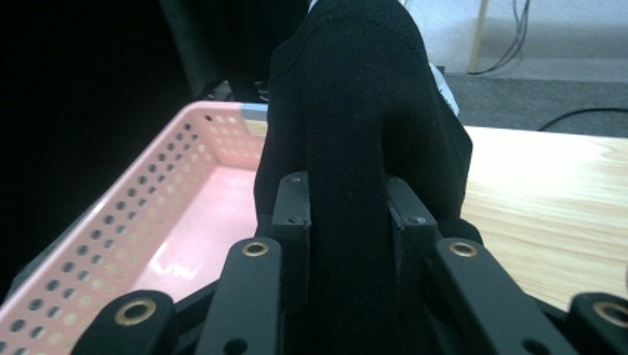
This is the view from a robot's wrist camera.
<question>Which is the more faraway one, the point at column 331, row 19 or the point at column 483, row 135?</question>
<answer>The point at column 483, row 135, I'd say.</answer>
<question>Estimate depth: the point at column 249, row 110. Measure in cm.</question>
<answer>Roughly 32.1 centimetres.</answer>
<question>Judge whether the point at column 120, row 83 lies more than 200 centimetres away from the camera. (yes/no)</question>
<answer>No</answer>
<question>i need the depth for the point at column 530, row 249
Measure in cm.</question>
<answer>The camera is 25.4 centimetres from the point at column 530, row 249.</answer>
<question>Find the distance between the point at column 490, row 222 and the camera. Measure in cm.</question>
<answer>Close to 27.5 centimetres.</answer>
